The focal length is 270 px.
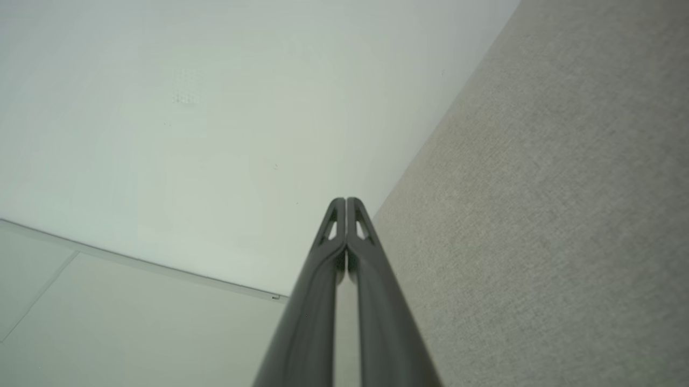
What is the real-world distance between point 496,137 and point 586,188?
10.9 centimetres

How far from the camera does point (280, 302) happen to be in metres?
1.123

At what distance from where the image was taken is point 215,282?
3.474 feet

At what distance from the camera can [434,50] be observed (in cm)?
52.9

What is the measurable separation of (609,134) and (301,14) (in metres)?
0.536

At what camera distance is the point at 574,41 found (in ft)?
0.683

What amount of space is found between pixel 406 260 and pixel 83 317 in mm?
959

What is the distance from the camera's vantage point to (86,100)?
2.138 ft

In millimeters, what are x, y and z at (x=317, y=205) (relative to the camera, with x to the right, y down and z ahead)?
(-77, 45, 796)

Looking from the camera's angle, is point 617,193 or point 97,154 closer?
point 617,193

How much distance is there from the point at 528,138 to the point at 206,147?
2.369 ft

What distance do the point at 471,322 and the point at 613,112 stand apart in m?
0.183

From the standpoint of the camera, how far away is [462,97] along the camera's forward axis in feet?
1.186

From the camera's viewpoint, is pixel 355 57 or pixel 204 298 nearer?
pixel 355 57

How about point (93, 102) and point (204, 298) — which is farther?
point (204, 298)

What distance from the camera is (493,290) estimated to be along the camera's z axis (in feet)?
0.671

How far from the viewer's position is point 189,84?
0.615 m

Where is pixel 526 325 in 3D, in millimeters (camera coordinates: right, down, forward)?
(124, 92, 173)

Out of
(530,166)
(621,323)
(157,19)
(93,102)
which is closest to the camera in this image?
(621,323)

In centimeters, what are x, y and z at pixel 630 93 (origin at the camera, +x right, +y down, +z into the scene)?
(18.0, -6.0, 15.5)

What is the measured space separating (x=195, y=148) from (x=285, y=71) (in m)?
0.341

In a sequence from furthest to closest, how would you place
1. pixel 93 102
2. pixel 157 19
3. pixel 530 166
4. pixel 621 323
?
pixel 93 102 > pixel 157 19 > pixel 530 166 > pixel 621 323

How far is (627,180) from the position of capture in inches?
5.66
